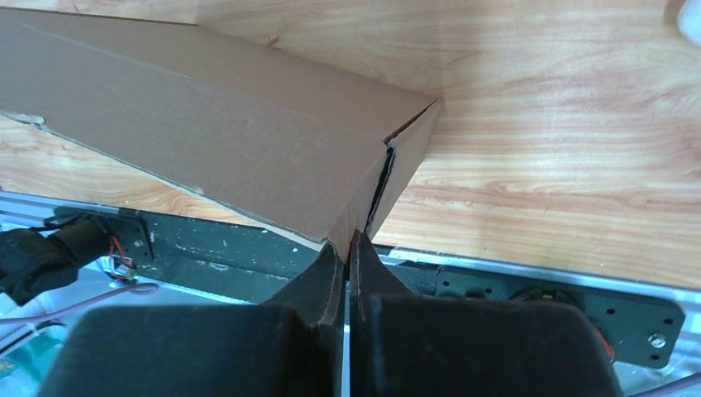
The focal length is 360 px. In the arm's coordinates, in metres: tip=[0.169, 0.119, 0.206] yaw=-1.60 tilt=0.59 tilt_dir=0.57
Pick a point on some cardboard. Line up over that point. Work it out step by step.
Cardboard: at (278, 134)
Spot straight below the gripper: (421, 136)
Offset right in the image ≈ -0.025 m
Offset up in the image ≈ 0.041 m
Image right, in the arm's axes = (cos(yaw), sin(yaw)) = (cos(-1.60), sin(-1.60)) = (-0.029, -1.000)
Image up, in the arm's axes = (-sin(yaw), cos(yaw)) = (1.000, -0.029)
Move = offset right · image right + offset up · image up = -0.025 · (-0.029, -1.000) + 0.041 · (1.000, -0.029) = (0.042, 0.024) m
New position = tip + move = (0.169, 0.119) + (0.042, 0.024) = (0.211, 0.143) m
Distance to move = √(0.042² + 0.024²) = 0.048 m
Lined up before the move (within 0.02 m)? 0.048 ≥ 0.02, so no
